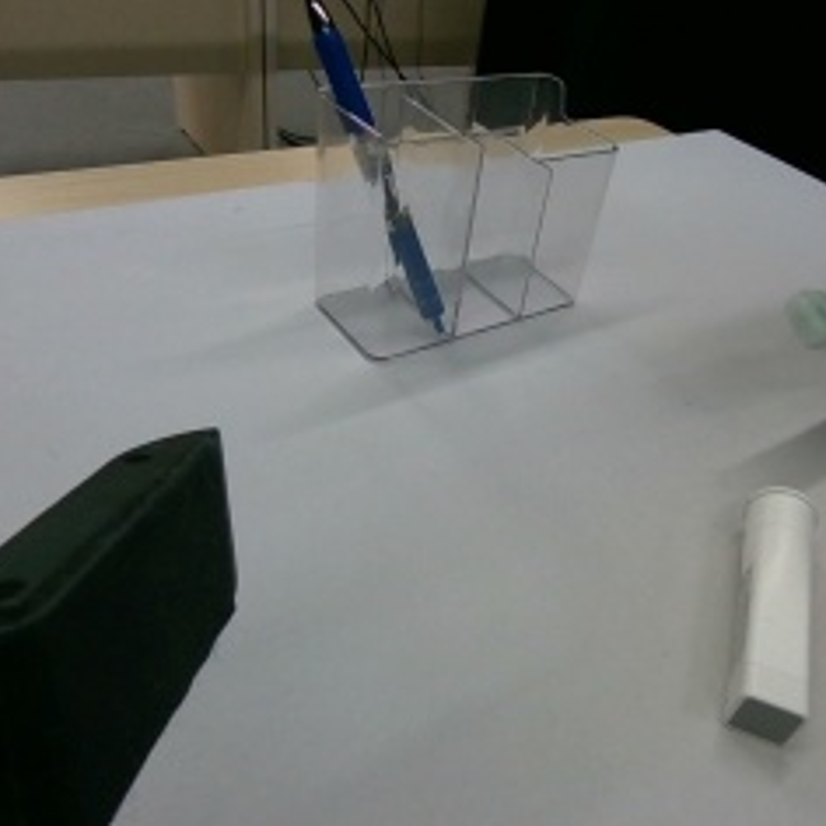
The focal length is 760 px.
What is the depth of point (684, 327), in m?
0.407
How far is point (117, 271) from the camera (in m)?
0.360
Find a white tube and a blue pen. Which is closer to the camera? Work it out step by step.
White tube: pixel (768, 673), depth: about 22.1 cm
Blue pen: pixel (330, 47), depth: about 29.5 cm
Depths: 22.1 < 29.5
Answer: white tube
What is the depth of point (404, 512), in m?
0.273
